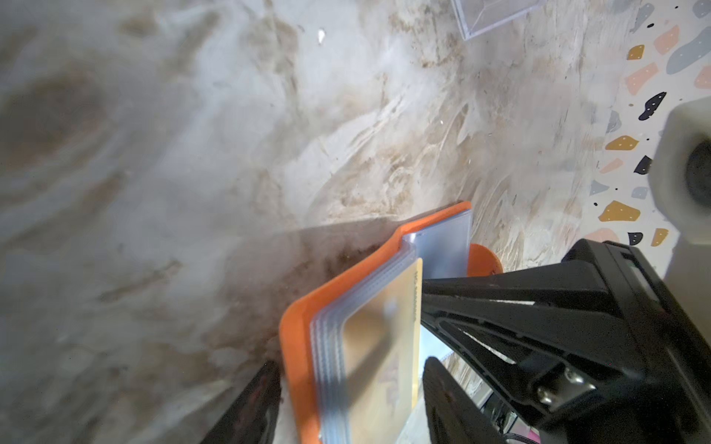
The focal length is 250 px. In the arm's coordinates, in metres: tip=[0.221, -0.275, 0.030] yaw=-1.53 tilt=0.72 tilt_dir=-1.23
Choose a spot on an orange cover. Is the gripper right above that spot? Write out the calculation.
Orange cover: at (294, 333)
Where the gripper would land: (348, 377)
Gap right in the image ≈ -0.019 m
Gap up in the image ≈ 0.026 m
Image right, in the arm's axes = (cos(yaw), sin(yaw)) = (cos(-1.53), sin(-1.53)) = (0.041, -0.999)
Image up, in the arm's axes = (-sin(yaw), cos(yaw)) = (0.999, 0.041)
Move = gap right × image right + gap up × image up = -0.019 × (0.041, -0.999) + 0.026 × (0.999, 0.041) = (0.025, 0.020) m
New position = tip + move = (0.221, -0.275) + (0.025, 0.020) = (0.246, -0.255) m
Distance to move = √(0.025² + 0.020²) = 0.032 m
Lined up (within 0.02 m)? 0.032 ≥ 0.02, so no
